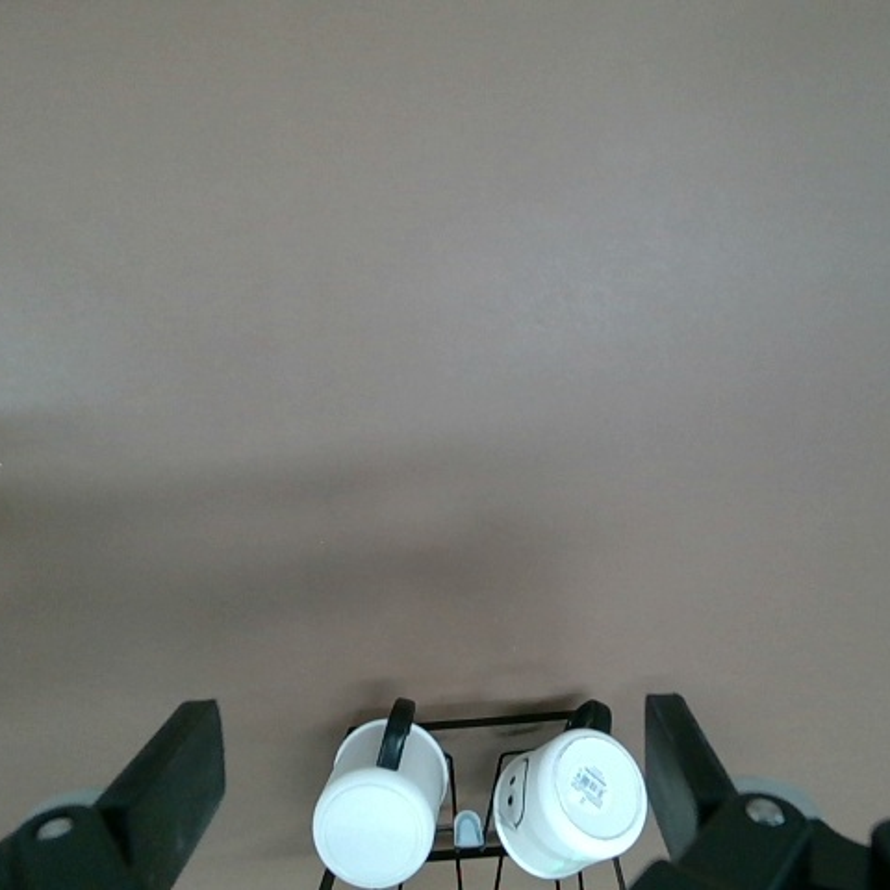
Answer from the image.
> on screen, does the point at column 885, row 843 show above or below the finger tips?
Below
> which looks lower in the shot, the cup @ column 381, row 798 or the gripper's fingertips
The cup @ column 381, row 798
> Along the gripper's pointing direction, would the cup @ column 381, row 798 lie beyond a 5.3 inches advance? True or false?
True
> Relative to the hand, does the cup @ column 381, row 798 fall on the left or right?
Left
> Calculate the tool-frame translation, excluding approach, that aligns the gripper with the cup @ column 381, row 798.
Left by 2.3 inches, down by 8.8 inches
